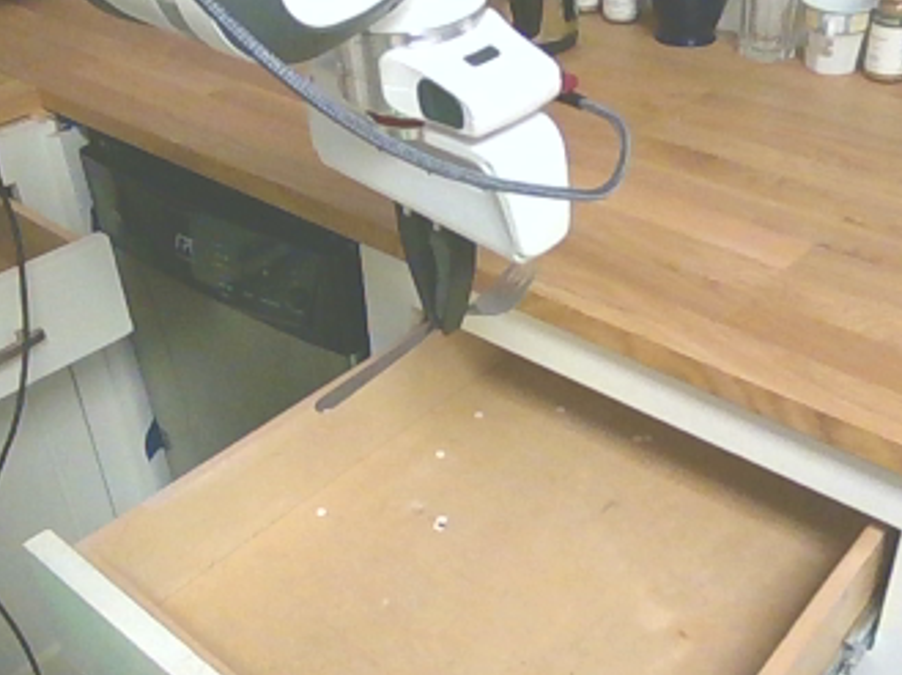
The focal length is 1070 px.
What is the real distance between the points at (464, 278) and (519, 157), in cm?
14.4
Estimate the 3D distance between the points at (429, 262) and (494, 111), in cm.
16.0
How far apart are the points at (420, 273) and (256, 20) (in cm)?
25.1
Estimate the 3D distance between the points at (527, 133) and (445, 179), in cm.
6.7
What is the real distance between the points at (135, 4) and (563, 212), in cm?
24.2
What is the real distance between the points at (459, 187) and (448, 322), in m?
0.123
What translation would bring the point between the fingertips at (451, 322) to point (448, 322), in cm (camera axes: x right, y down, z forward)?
-0.1, 0.0, -1.7
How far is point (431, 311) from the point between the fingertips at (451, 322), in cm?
1.8
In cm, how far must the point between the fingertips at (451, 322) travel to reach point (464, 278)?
4.2
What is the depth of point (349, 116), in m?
0.654
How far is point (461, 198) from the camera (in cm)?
60.4
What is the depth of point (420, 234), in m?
0.667
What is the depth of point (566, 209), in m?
0.592
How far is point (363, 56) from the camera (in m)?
0.565
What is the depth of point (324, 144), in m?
0.686
